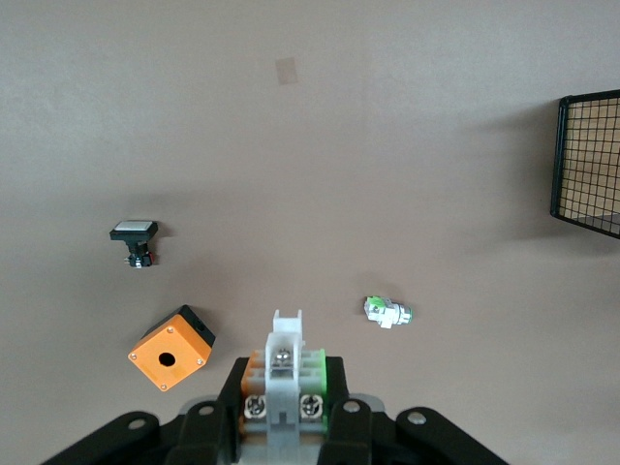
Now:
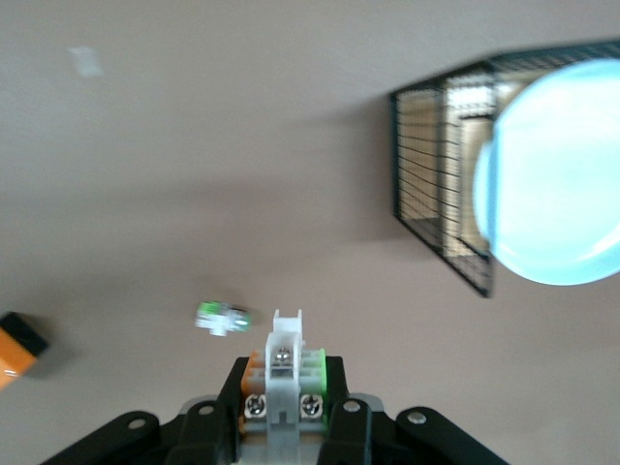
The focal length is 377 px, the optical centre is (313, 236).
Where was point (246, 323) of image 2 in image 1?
[409, 316]
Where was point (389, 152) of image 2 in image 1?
[555, 155]
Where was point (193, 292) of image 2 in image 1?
[356, 286]
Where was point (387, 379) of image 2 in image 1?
[527, 372]
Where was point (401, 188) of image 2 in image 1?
[564, 189]
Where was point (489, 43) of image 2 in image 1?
out of view
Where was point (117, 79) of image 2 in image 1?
[313, 86]
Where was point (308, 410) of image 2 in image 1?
moved
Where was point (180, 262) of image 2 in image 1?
[348, 258]
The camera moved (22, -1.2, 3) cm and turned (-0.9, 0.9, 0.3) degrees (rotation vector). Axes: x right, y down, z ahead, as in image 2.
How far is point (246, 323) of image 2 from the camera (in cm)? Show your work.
Match in image 1: (409, 316)
Lens distortion: small
Corrected for the turn = (409, 316) rotated by (0.9, -0.9, -0.3) degrees = (403, 309)
Parallax in x = 403 − 246 = 157 px
Pixels from centre = 403 − 313 = 90 px
Depth = (focal length × move right − pixels from centre × move ahead) ÷ parallax = (377 × 22 − 90 × 3) ÷ 157 = (8294 − 270) ÷ 157 = 8024 ÷ 157 = 51.1 cm
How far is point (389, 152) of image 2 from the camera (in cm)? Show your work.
Match in image 1: (555, 155)
Lens distortion: small
Corrected for the turn = (555, 155) rotated by (0.9, -0.9, -0.3) degrees = (547, 148)
Parallax in x = 547 − 389 = 158 px
Pixels from centre = 547 − 313 = 234 px
Depth = (focal length × move right − pixels from centre × move ahead) ÷ parallax = (377 × 22 − 234 × 3) ÷ 158 = (8294 − 702) ÷ 158 = 7592 ÷ 158 = 48.1 cm
